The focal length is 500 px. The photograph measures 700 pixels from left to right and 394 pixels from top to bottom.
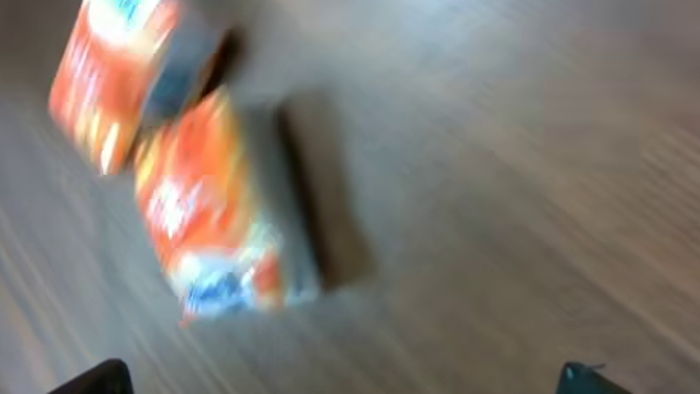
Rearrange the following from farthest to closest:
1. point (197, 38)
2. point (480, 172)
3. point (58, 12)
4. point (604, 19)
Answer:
point (58, 12) → point (197, 38) → point (480, 172) → point (604, 19)

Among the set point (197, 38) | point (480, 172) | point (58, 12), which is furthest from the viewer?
point (58, 12)

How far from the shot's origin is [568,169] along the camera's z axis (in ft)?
0.438

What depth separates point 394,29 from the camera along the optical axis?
6.08 inches

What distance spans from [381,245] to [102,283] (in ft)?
0.535

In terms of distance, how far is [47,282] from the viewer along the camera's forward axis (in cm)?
27.6

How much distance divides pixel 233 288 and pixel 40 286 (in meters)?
0.192

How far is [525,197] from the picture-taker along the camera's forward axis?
0.458 feet

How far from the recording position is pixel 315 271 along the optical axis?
17.3 centimetres

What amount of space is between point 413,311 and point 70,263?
0.198 meters

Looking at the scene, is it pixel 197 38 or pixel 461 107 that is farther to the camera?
pixel 197 38

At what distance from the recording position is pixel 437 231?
0.154 meters

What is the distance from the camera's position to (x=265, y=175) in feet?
0.526

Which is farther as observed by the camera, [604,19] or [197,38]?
[197,38]

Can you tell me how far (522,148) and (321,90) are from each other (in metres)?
0.070

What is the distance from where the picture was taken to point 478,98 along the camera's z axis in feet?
0.471

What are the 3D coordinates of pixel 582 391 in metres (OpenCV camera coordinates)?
(0.040, 0.033, 0.084)

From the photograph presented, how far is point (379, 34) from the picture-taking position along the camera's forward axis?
157mm

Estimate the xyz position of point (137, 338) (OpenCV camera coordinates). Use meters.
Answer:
(-0.104, 0.069, 0.239)

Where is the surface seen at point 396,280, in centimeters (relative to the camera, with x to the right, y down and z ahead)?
(1.5, 2.8, 16.3)

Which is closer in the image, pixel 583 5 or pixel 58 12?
pixel 583 5

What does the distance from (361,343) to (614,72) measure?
114 millimetres

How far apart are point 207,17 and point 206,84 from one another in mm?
29
